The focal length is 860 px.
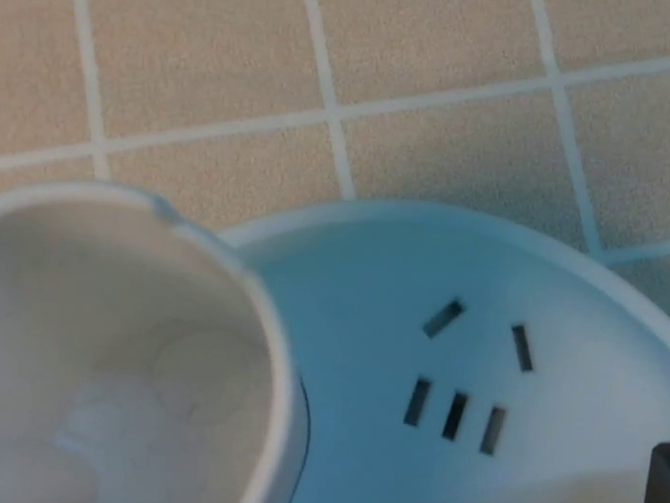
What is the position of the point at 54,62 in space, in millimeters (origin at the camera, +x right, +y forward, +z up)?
(-58, 185, 39)

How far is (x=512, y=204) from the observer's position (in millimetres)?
176

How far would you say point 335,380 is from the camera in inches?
5.42

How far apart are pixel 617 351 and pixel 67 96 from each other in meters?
0.120

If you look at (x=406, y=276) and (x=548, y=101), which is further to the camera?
(x=548, y=101)

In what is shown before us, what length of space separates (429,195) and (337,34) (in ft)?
0.131

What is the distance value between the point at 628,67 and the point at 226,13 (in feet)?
0.282

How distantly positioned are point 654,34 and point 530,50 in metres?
0.027

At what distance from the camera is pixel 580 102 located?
0.595ft

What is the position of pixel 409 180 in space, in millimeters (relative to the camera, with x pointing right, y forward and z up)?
(15, 178, 15)

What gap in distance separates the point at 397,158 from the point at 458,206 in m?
0.016

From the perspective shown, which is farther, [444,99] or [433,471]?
[444,99]

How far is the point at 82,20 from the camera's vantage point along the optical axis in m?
0.187

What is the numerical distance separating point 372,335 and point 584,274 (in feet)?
0.123

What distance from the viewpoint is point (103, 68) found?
0.605ft

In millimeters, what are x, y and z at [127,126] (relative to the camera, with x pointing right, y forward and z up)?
(-42, 181, 25)

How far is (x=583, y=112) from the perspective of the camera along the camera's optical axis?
0.593 ft

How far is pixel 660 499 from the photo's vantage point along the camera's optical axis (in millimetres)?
107

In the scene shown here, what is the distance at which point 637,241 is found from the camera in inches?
6.86

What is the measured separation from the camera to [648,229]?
0.573 ft

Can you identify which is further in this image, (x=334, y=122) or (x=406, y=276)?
(x=334, y=122)
